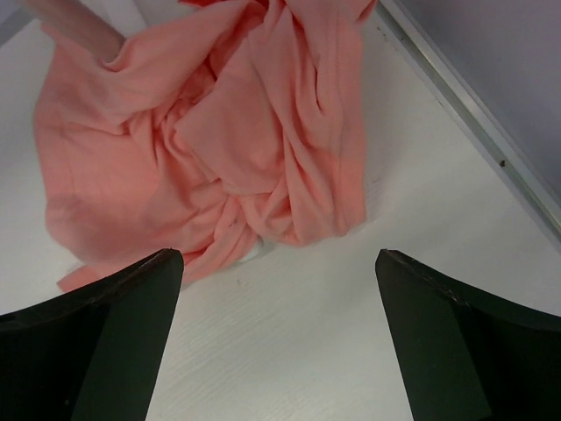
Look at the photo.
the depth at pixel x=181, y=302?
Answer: 334 millimeters.
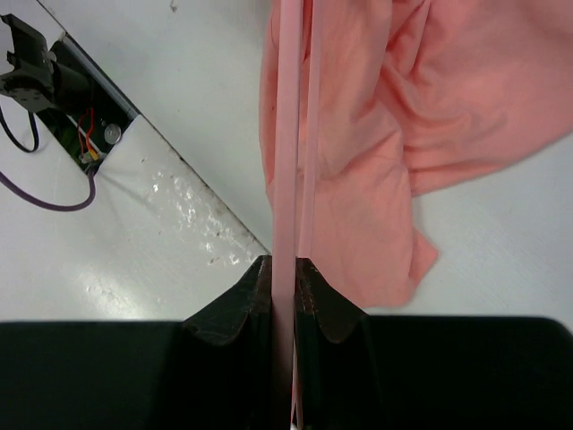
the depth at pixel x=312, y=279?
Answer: 110 millimeters.
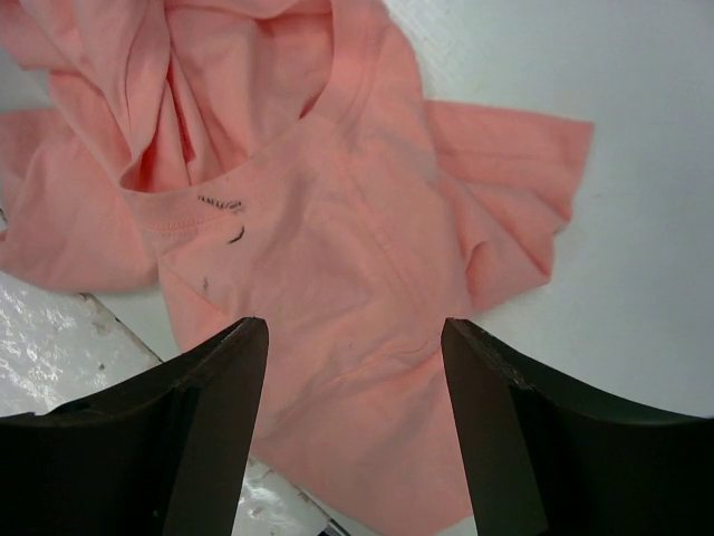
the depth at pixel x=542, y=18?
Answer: 266 millimeters.
